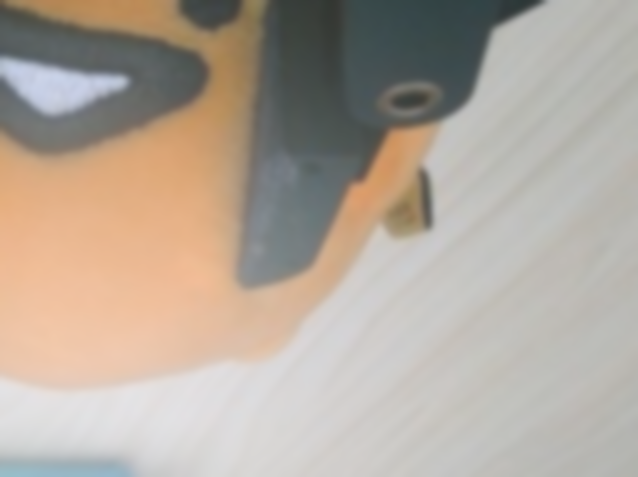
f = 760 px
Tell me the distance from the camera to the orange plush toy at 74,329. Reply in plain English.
10.0 cm, roughly.
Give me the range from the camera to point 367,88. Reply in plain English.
Point 367,88 sits about 7.0 cm away.
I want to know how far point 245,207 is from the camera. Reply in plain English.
Maybe 9.2 cm.
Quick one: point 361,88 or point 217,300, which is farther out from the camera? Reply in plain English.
Point 217,300 is further away.
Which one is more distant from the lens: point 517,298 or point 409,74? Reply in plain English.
My answer is point 517,298.
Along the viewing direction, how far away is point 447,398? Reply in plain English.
I'd say 34.0 cm.
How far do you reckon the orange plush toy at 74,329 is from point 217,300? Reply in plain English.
Somewhere around 2.0 cm.
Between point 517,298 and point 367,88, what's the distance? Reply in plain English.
Around 25.1 cm.
